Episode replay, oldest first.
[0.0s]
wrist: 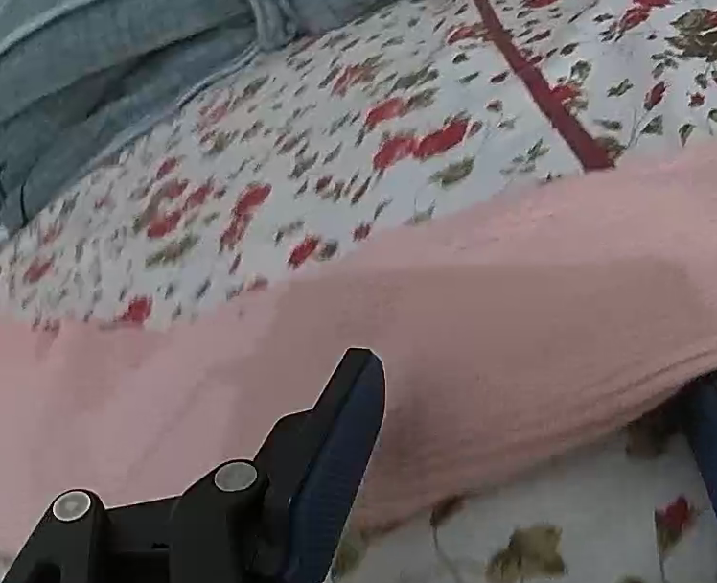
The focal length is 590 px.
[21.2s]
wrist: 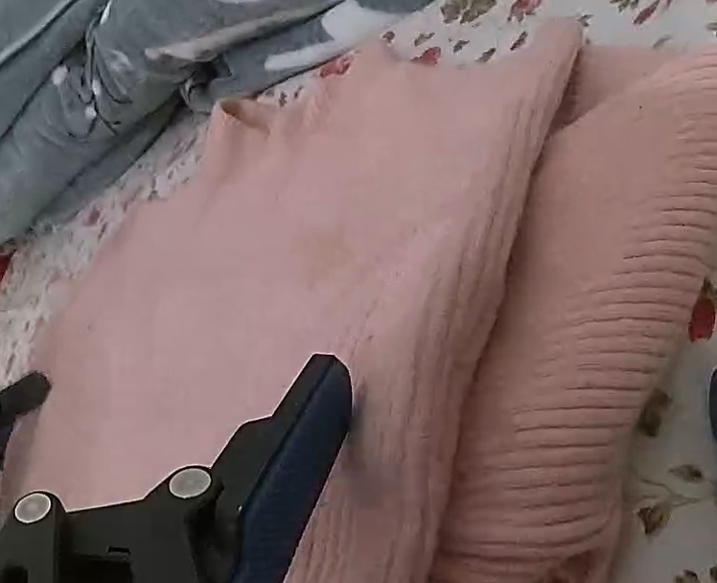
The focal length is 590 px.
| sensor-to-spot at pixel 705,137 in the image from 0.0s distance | 143 mm |
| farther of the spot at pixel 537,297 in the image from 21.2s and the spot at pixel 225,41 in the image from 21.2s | the spot at pixel 225,41 in the image from 21.2s |
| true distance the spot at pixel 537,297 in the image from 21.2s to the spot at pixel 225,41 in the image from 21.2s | 333 mm |
